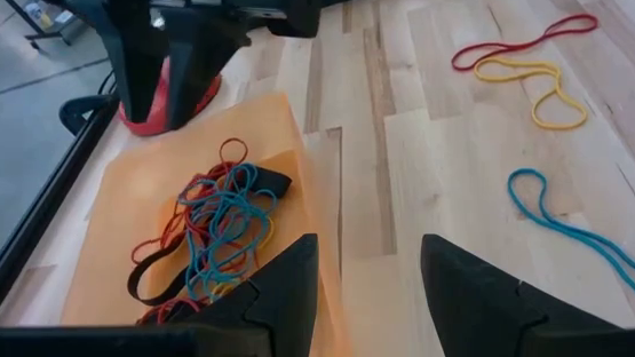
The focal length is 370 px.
> Tell me the distance from the viewpoint to the spot at (32, 114).
approx. 284.3 cm
> the depth at the spot at (351, 206)?
approx. 31.7 cm
> Which is farther out, the spot at (332, 282) or the spot at (468, 269)?
the spot at (332, 282)
> Estimate how far from the lens the spot at (109, 285) is.
approx. 31.5 cm
> how far is the spot at (468, 269) from the spot at (16, 269) in real life
approx. 48.9 cm
